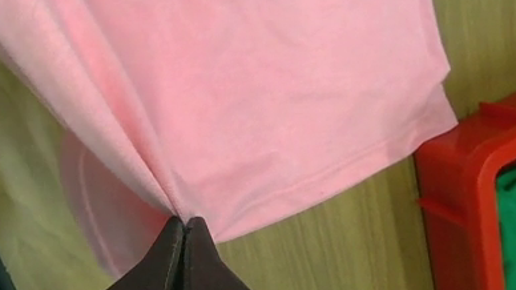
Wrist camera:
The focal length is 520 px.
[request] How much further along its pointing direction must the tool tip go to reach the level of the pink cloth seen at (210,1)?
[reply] 7 in.
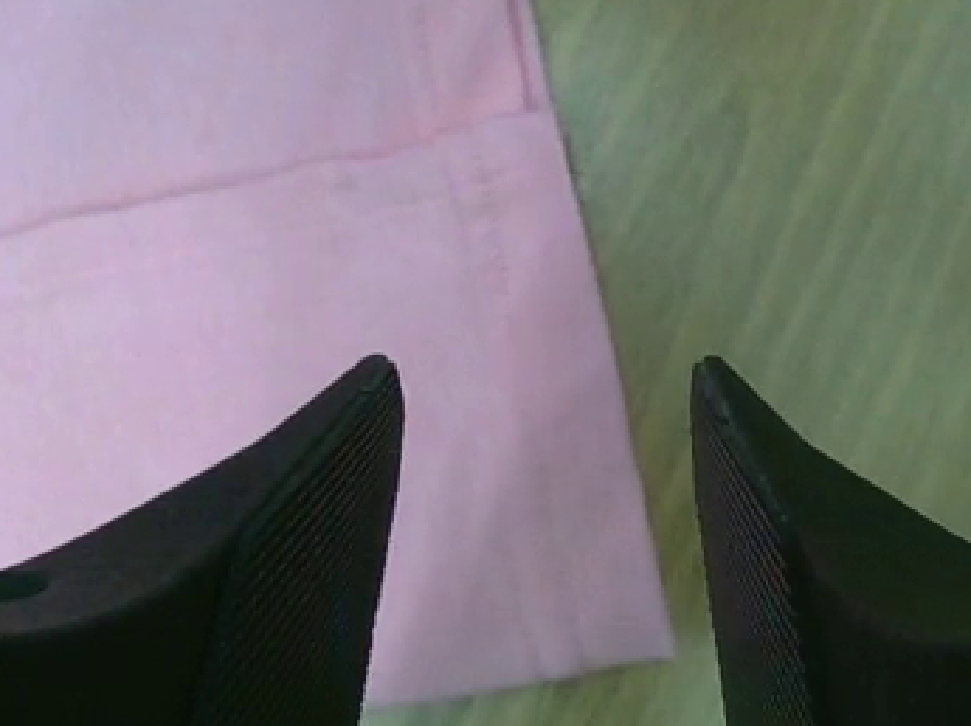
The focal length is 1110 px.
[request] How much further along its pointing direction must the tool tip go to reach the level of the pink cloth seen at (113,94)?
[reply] 3 in.
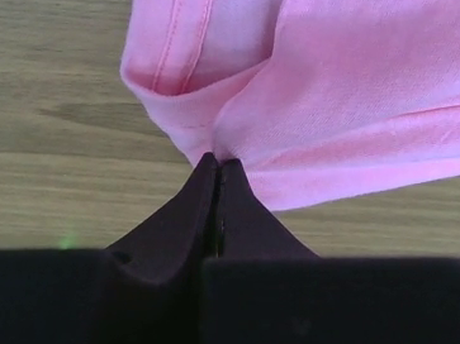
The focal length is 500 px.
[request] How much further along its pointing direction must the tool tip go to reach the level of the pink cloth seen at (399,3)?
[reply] 1 in.
